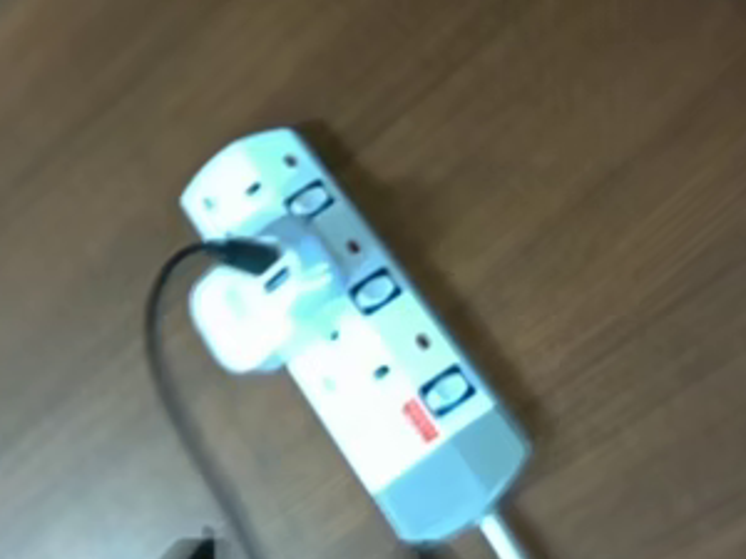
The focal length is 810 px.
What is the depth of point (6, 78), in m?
0.498
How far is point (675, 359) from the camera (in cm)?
32.2
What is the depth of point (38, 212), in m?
0.475
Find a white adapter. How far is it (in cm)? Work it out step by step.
Pixel: (329, 319)
Edge pixels: (202, 171), (468, 527)
Size in the image = sqrt((468 - 202)^2 + (527 - 171)^2) = 444 px
Physical size ≈ 20.5 cm
Distance = focal length * physical size / size in the image = 810 * 20.5 / 444 = 37.4 cm
